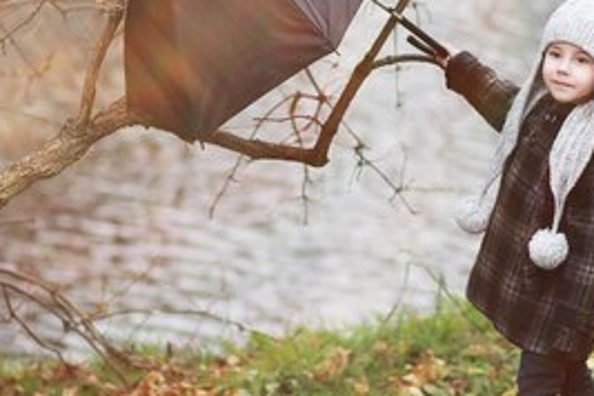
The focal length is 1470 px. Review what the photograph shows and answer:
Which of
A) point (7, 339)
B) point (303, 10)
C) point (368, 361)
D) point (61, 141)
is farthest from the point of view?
point (7, 339)

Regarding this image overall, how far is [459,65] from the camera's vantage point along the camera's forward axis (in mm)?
4741

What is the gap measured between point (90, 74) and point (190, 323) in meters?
4.33

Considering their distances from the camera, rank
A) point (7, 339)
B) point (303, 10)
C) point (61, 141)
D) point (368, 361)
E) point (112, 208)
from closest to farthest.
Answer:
point (303, 10), point (61, 141), point (368, 361), point (7, 339), point (112, 208)

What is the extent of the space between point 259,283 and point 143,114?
16.6ft

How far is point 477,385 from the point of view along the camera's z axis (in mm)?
6132

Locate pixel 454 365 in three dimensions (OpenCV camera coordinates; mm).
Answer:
(700, 743, 6561)

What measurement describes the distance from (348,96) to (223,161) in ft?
21.3

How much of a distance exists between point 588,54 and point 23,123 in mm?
7229

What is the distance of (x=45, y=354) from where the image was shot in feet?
27.5

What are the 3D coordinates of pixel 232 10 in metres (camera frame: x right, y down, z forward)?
(-0.18, -0.54, 4.18)

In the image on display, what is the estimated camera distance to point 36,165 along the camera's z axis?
482 centimetres

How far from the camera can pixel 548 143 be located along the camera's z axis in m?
4.48

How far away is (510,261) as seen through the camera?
14.9 feet

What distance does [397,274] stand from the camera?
9710mm

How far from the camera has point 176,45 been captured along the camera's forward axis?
14.0 feet

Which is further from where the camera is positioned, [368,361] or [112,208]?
[112,208]

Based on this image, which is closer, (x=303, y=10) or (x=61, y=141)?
(x=303, y=10)

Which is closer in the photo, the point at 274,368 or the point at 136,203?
the point at 274,368

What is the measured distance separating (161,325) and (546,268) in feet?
15.5

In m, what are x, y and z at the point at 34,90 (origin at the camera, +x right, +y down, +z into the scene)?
(-2.08, -0.85, 11.64)

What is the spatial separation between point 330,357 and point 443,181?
4.14 metres

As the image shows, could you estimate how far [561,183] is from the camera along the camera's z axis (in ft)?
14.4
